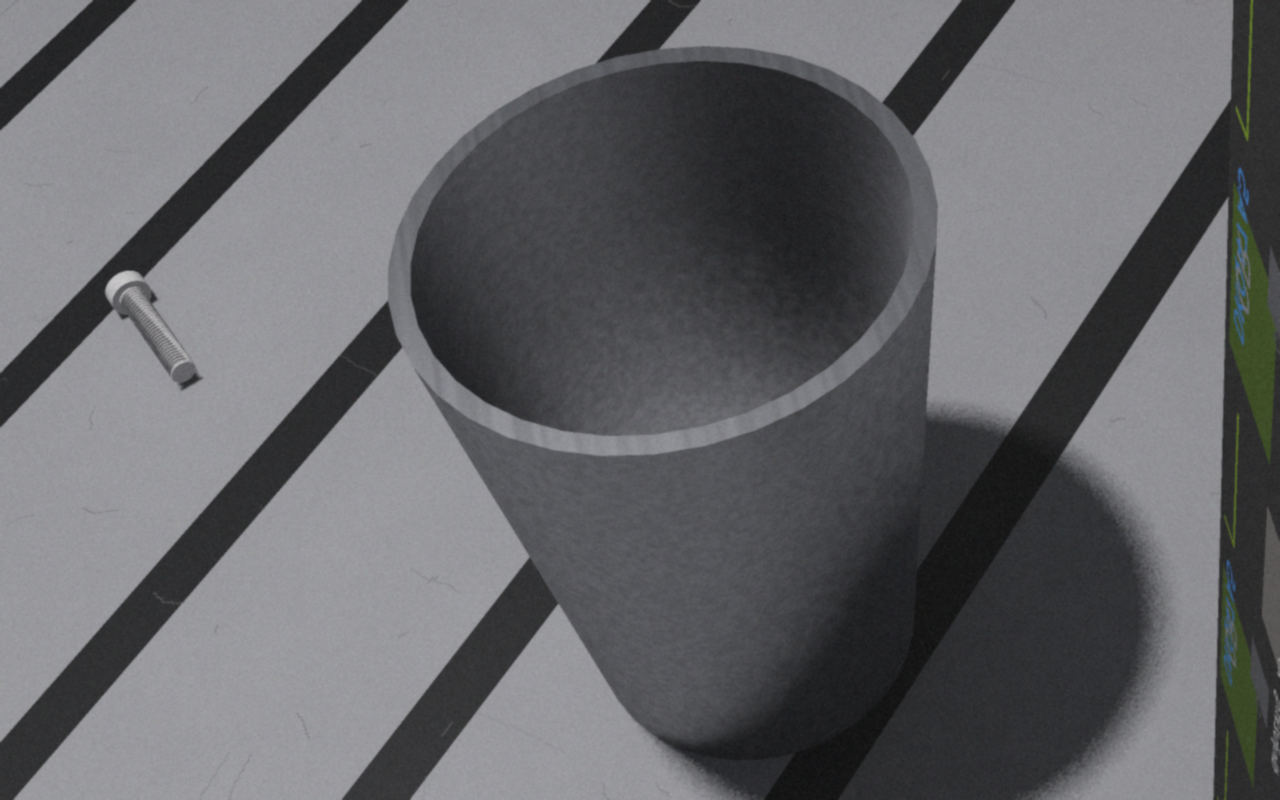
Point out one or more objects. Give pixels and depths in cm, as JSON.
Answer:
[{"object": "bolt", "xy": [149, 323], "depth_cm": 41.8}]

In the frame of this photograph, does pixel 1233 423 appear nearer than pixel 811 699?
Yes

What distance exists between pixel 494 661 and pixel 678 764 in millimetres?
37

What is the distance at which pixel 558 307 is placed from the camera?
0.332 m

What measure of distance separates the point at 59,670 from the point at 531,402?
10.3 centimetres

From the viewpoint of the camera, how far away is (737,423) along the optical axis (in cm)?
26.9

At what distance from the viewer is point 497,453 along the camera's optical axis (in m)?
0.282

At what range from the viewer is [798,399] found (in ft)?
0.886

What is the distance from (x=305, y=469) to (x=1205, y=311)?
0.515 ft

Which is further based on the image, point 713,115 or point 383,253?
point 383,253

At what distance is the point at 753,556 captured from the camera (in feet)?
0.958

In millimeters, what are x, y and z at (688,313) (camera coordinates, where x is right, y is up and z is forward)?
(7, 13, 343)

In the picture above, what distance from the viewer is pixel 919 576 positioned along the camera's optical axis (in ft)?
1.177

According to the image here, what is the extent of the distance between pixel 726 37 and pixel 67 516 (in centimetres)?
15.8

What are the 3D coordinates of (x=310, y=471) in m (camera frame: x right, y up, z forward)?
(-0.058, -0.013, 0.396)

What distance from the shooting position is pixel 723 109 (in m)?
0.316

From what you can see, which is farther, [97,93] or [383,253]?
[97,93]

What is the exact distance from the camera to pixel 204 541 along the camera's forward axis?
1.280ft
